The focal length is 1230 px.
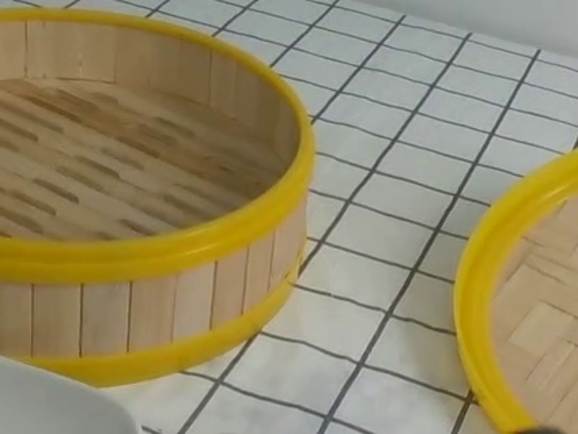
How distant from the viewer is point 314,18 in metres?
0.844

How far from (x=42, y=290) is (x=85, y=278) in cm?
1.7

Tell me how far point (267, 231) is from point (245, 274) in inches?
0.77

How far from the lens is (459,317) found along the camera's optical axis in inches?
20.72

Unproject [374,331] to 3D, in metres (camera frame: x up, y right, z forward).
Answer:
(-0.051, 0.038, 0.547)

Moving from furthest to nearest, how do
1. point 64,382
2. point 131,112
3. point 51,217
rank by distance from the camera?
point 131,112 → point 51,217 → point 64,382

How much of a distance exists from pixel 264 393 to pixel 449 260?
14.3 centimetres

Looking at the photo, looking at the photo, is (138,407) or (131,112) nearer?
(138,407)

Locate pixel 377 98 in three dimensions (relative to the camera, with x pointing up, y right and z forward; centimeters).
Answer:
(7.2, 5.4, 74.5)

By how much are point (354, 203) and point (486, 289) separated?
114mm

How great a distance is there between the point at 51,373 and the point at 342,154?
266 mm

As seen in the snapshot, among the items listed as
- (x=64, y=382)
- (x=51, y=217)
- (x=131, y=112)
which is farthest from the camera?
(x=131, y=112)

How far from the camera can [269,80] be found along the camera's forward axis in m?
0.606

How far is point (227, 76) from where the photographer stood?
0.628 metres

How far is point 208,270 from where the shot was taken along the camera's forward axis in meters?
0.491

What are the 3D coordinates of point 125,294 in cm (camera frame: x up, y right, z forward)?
(-3.0, -6.3, 47.6)

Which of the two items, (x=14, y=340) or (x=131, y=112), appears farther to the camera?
(x=131, y=112)

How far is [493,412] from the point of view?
49.1cm

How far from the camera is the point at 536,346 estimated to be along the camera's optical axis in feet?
1.734

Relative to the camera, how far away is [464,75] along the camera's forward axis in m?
0.789

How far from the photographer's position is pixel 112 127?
62.6 centimetres

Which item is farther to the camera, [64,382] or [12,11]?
[12,11]

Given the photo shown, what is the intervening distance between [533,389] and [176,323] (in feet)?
0.492
